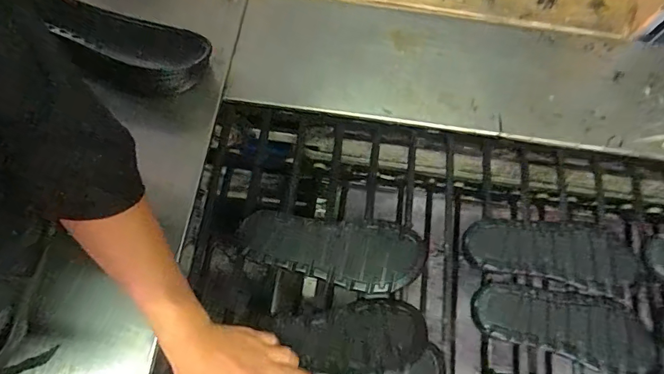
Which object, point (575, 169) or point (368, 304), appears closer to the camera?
point (368, 304)

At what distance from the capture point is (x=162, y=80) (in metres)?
0.643

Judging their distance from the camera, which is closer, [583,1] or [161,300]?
[161,300]

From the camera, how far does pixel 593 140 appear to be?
0.700 meters

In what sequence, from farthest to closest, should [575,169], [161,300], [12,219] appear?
[575,169]
[161,300]
[12,219]

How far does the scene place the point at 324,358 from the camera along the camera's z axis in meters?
0.561

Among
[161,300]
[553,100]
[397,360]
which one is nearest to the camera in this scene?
[161,300]

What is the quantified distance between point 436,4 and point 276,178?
19.97 inches

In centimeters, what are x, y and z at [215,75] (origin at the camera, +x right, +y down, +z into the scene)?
(-20.1, -19.1, 72.3)

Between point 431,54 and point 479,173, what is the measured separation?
32.0 centimetres

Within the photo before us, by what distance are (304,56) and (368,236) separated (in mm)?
341

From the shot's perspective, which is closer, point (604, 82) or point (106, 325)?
point (106, 325)

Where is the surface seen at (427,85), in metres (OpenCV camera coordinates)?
(0.166, -0.176, 0.732)

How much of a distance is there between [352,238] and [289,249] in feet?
0.320

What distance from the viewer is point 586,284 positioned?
2.066ft

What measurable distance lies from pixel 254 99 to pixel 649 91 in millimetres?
692

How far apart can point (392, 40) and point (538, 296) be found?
1.587ft

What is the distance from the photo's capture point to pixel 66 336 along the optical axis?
54.7 cm

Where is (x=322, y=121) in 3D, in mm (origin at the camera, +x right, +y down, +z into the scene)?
(-17, -114, 738)

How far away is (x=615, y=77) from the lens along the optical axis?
0.749 meters

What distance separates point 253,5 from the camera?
787 mm

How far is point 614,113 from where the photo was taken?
71.6cm

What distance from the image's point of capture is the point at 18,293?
416 mm
